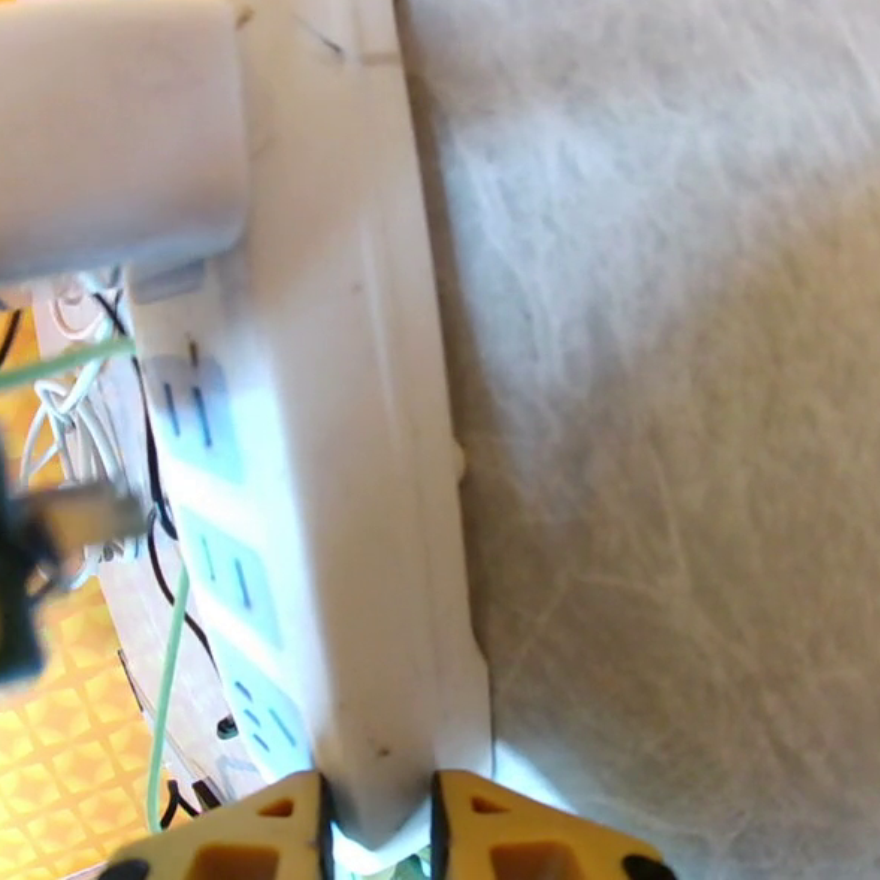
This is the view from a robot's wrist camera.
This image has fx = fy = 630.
To be in line with the power strip near 295,366, the fingertips should slide 11 millimeters left.
To bring the jaws onto the power strip near 295,366 vertically in the wrist view, the gripper should travel 63 millimeters up.
